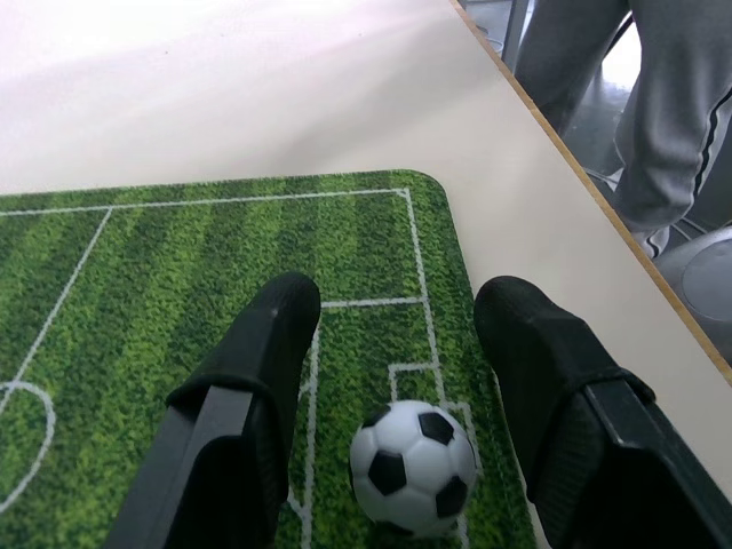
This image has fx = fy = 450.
The estimated depth of the surface at [144, 206] from the camera is 17.0 centimetres.
The direct distance between the surface at [690, 61] and the field mat seen at [173, 296] works out to 82.2 centimetres.
Of the surface at [87, 90] and the surface at [79, 516], nearest the camera position is the surface at [79, 516].
The distance between the lens and the field mat seen at [173, 296] is 13.6 centimetres.
The surface at [408, 287] lies at a distance from the surface at [351, 100] of about 13.0 centimetres.
